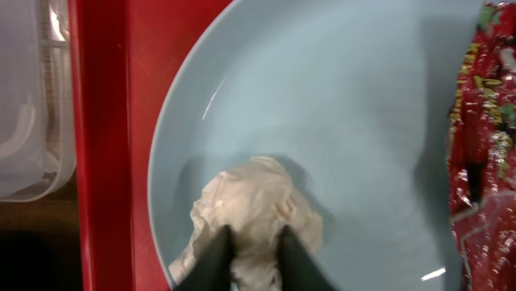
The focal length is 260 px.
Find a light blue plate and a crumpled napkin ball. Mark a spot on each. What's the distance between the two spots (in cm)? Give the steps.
Light blue plate: pixel (339, 105), depth: about 11.1 cm
Crumpled napkin ball: pixel (254, 198), depth: about 9.1 cm
Offset across the image: about 5.0 cm
Depth offset = 11.1 - 9.1 = 2.0 cm
Distance = sqrt(offset across the image^2 + depth offset^2) = sqrt(5.0^2 + 2.0^2) = 5.4 cm
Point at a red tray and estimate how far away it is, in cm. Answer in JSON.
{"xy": [101, 145], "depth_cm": 11.3}
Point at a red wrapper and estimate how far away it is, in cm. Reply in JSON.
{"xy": [484, 121], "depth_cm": 9.3}
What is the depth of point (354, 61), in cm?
10.7
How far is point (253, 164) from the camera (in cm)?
10.7
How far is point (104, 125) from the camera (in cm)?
11.3
